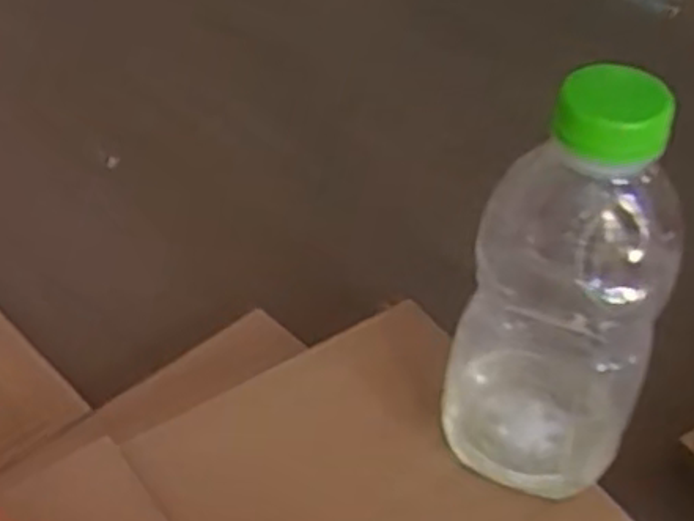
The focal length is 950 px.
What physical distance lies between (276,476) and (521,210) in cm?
18.4

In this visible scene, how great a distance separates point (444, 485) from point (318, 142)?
1.964ft

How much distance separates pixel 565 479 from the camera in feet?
1.530

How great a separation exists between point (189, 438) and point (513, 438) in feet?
0.541

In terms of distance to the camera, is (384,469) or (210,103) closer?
(384,469)

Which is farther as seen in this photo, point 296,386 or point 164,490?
point 296,386

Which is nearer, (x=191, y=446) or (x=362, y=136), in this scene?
(x=191, y=446)

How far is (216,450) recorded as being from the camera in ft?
1.576

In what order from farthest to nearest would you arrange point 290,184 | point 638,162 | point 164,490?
point 290,184
point 164,490
point 638,162

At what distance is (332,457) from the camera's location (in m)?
0.484

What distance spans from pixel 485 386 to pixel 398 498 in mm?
80

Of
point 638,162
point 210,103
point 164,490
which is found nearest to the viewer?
point 638,162

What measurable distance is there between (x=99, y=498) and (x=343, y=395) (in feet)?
0.456

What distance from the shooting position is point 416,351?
0.538 meters

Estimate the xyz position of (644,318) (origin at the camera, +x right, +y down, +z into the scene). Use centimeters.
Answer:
(12.2, 2.4, 39.3)

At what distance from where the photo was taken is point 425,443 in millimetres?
493

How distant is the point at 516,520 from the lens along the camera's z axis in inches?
18.33

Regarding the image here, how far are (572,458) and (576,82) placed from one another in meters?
0.193

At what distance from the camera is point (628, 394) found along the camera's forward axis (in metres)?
0.447

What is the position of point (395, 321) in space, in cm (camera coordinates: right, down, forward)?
(2.8, 3.6, 55.6)

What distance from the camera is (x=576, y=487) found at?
47.0 centimetres

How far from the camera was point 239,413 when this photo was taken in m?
0.499

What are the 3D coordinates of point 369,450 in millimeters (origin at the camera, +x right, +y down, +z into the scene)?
(11, 98, 487)
